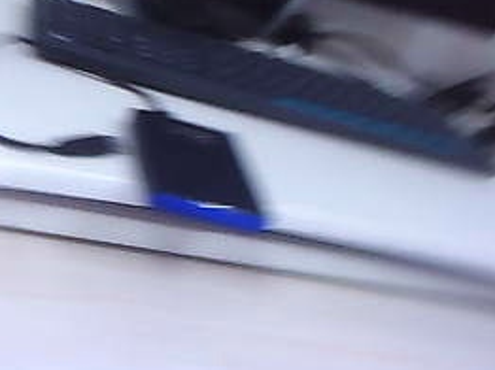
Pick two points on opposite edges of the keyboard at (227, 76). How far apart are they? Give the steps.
Physical size: about 41.4 cm
Opposite edges: (33, 23), (474, 144)
Size in pixels = sqrt((474 - 33)^2 + (144 - 23)^2) = 457 px
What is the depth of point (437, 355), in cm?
58.1
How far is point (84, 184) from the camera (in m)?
0.512
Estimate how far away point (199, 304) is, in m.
0.537
